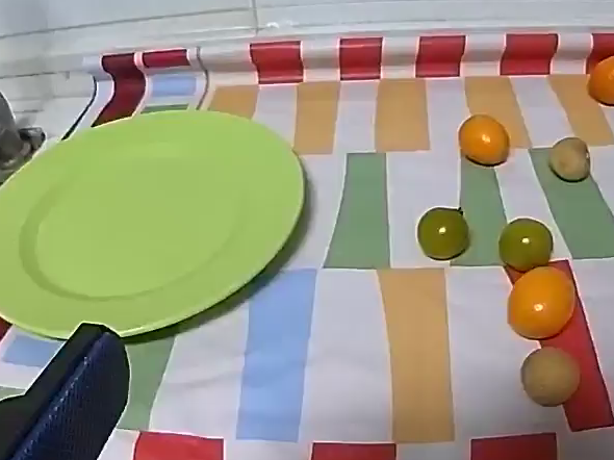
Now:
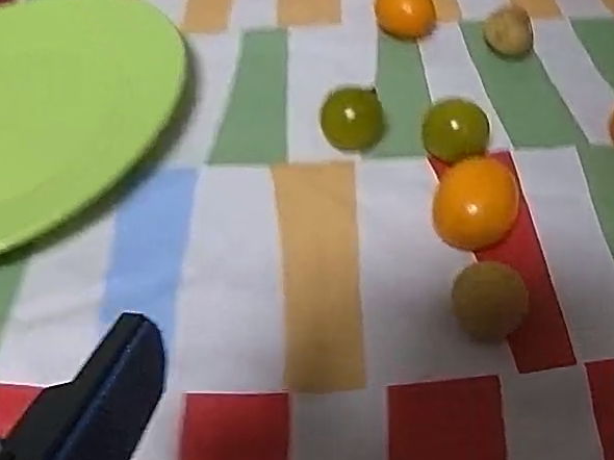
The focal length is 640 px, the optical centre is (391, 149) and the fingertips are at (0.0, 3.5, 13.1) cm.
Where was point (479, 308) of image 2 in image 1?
[541, 381]
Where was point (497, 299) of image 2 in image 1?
[556, 375]
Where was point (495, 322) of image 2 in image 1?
[554, 392]
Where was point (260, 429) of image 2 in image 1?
out of view
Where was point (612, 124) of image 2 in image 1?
out of view
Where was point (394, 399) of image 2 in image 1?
[475, 449]
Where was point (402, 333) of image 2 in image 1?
[482, 400]
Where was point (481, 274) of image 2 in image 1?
[544, 357]
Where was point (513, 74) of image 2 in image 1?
[573, 195]
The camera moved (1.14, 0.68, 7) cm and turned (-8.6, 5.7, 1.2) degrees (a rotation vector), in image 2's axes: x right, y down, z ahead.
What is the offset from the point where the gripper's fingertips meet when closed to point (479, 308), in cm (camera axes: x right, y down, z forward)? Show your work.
Same point in image 1: (541, 381)
Lens distortion: too large to triangulate
Depth: about 20.7 cm
Right of the camera: about 2.9 cm
Down from the camera: about 5.3 cm
Offset = (right, down, depth) - fingertips = (2.9, 5.3, 20.7) - (0.0, 3.5, 13.1) = (2.9, 1.8, 7.6) cm
If I closed now, would that point be between the fingertips? no
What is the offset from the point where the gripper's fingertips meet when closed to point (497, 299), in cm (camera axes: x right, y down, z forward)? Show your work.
Same point in image 1: (556, 375)
Lens distortion: too large to triangulate
Depth: about 20.7 cm
Right of the camera: about 3.6 cm
Down from the camera: about 5.0 cm
Offset = (right, down, depth) - fingertips = (3.6, 5.0, 20.7) - (0.0, 3.5, 13.1) = (3.6, 1.5, 7.6) cm
If I closed now, would that point be between the fingertips? no
